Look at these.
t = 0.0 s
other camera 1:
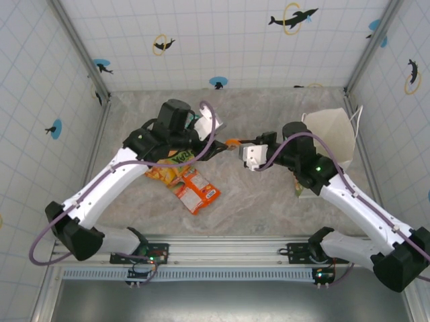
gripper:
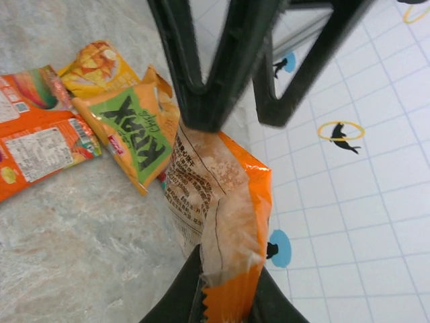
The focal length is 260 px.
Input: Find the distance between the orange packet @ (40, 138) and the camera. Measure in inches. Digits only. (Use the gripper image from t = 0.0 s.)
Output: 11.8
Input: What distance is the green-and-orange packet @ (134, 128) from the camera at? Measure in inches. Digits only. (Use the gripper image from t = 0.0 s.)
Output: 15.2
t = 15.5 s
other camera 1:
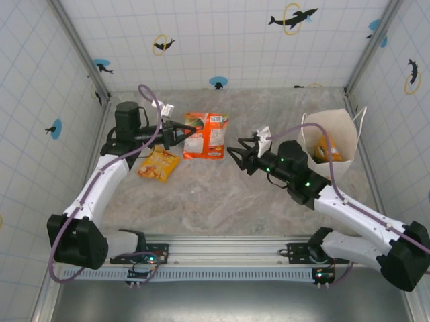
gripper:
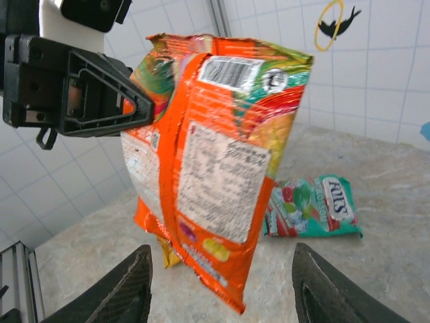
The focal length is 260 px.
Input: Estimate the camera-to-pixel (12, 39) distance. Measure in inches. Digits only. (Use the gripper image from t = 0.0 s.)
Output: 13.5
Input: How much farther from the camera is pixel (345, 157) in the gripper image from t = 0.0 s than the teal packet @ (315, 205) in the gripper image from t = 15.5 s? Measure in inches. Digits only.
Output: 6.6
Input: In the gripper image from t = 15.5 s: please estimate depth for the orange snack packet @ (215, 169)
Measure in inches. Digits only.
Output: 5.5
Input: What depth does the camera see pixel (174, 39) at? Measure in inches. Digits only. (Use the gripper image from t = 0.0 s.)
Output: 3.4
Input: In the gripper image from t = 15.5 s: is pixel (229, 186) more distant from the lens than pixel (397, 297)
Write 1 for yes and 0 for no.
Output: 0
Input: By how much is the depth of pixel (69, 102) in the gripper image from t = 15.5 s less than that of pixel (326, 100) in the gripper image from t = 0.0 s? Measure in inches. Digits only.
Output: 19.0
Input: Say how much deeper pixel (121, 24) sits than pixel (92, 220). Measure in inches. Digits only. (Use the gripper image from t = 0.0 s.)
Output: 6.8
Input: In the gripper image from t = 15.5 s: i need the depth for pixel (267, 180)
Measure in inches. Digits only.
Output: 5.1
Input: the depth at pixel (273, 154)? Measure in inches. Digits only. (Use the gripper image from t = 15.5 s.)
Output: 4.9
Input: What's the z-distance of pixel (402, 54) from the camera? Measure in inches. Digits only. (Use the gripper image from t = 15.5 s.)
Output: 19.0
